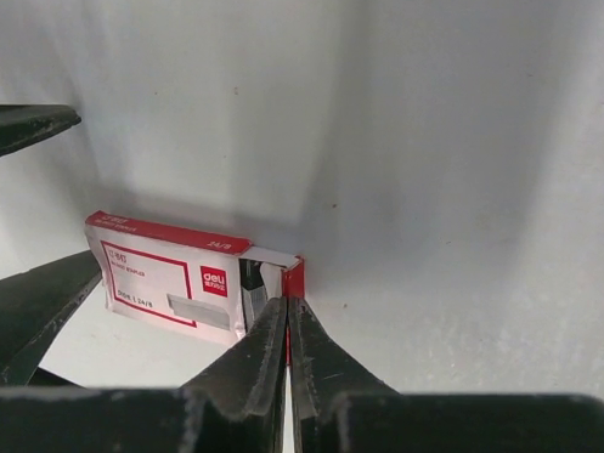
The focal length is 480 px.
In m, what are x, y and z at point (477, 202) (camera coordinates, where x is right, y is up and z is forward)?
(0.040, 0.005, 0.109)

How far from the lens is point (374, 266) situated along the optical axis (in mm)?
128

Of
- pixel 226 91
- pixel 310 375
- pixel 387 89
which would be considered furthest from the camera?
pixel 226 91

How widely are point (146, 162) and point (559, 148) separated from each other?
4.61 inches

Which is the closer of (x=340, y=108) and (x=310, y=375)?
(x=310, y=375)

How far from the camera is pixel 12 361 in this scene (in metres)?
0.125

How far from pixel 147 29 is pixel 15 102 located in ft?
0.252

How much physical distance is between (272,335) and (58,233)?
132 mm

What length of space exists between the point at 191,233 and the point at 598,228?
11.1 centimetres

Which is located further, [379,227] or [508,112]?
[379,227]

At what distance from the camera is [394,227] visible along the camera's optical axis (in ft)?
0.398

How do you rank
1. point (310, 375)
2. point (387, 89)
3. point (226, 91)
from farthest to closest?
point (226, 91) > point (387, 89) > point (310, 375)

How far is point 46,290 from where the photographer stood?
0.154m

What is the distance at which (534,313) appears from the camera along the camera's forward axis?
0.113m

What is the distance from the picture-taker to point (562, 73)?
0.303 ft

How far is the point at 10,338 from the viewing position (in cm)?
13.3

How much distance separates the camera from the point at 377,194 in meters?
0.120

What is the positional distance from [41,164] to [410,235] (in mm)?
144

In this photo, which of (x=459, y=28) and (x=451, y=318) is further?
(x=451, y=318)

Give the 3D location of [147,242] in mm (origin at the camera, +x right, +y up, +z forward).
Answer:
(-50, -5, 153)

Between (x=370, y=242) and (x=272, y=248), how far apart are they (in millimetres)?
32

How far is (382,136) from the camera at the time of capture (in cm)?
11.4

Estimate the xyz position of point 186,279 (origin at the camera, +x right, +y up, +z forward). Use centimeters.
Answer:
(-3.7, -1.7, 15.1)
